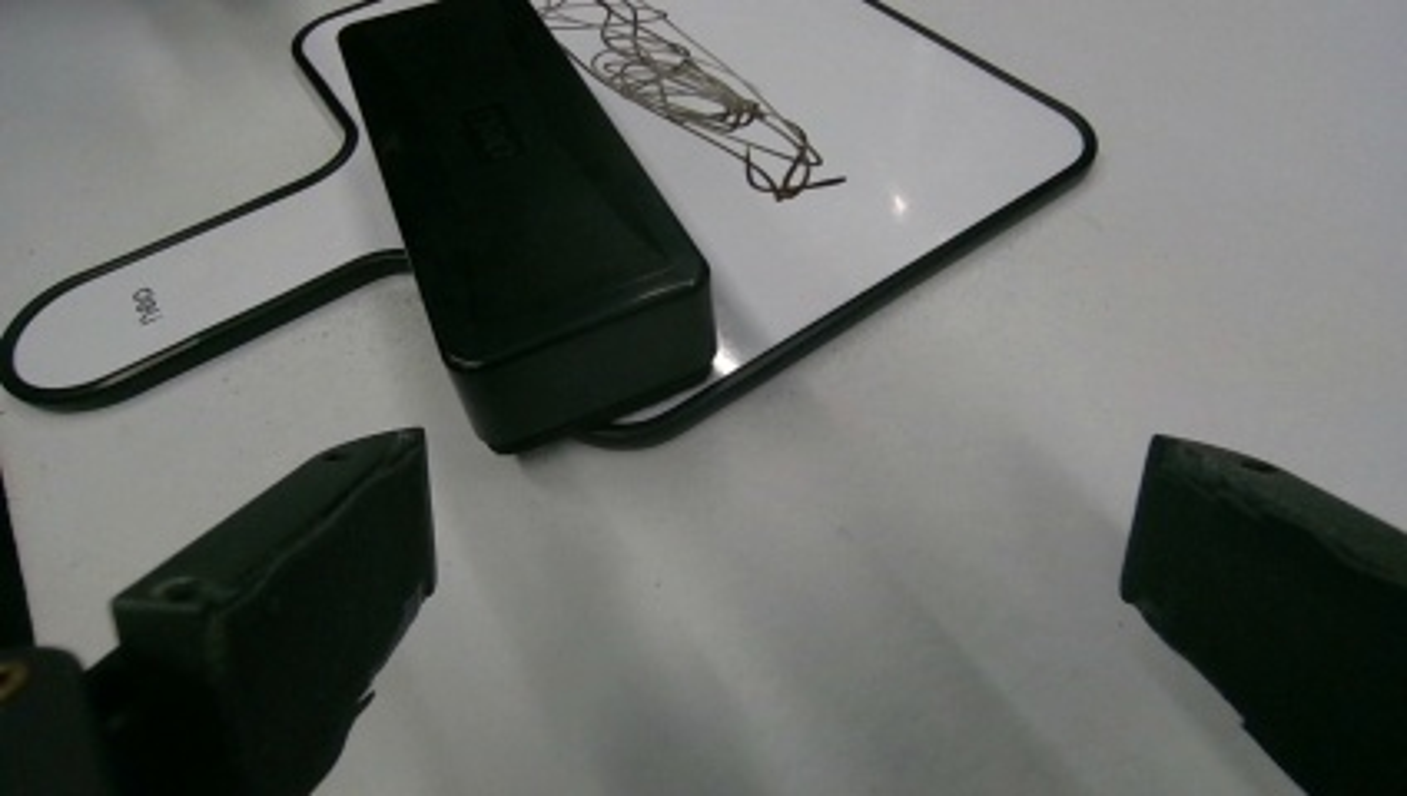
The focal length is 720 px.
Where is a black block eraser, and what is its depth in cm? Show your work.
Location: (516, 210)
Opposite edges: (407, 247), (640, 170)
Span in pixels = sqrt((640 - 407)^2 + (247 - 170)^2) = 245 px
Actual span: about 4.7 cm
Depth = focal length * actual span / span in pixels = 720 * 4.7 / 245 = 13.8 cm
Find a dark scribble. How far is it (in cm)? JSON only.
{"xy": [688, 81], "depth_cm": 21.1}
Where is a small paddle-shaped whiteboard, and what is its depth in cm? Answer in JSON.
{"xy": [980, 117], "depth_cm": 19.5}
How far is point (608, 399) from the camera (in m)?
0.137
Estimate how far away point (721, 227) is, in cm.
17.6
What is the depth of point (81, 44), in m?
0.249
